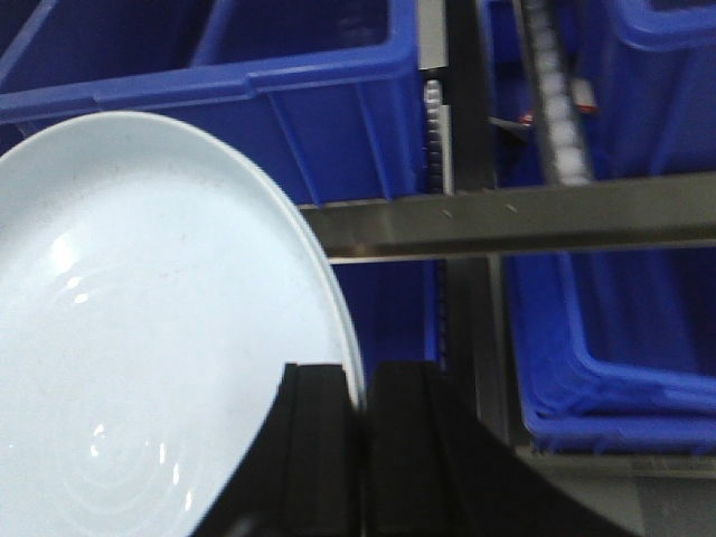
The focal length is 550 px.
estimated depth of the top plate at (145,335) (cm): 16
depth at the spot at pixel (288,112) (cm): 43
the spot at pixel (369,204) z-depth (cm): 53
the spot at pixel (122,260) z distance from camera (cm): 16
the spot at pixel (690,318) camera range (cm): 88
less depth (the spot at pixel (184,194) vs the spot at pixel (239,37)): spot at pixel (184,194)
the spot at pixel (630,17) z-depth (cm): 35
